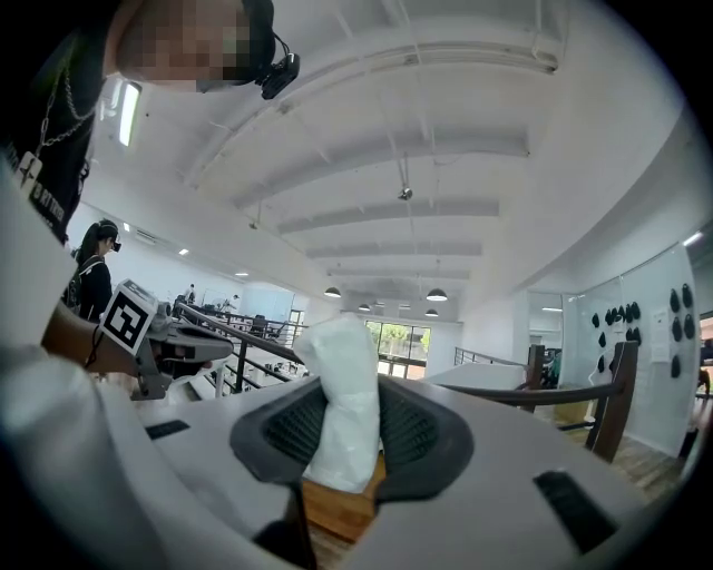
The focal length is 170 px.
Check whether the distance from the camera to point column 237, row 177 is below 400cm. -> yes
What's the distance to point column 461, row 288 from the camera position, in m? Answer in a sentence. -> Point column 461, row 288 appears at a camera distance of 5.564m.
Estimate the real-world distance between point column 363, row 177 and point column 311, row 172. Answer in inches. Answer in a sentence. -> The vector from point column 363, row 177 to point column 311, row 172 has a length of 34.0in.
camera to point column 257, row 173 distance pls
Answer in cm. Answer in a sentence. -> Point column 257, row 173 is at a depth of 242.5cm.
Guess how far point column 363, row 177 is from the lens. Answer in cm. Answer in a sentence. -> From the viewpoint of this photo, point column 363, row 177 is 249.1cm away.
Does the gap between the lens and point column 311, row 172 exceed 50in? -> yes
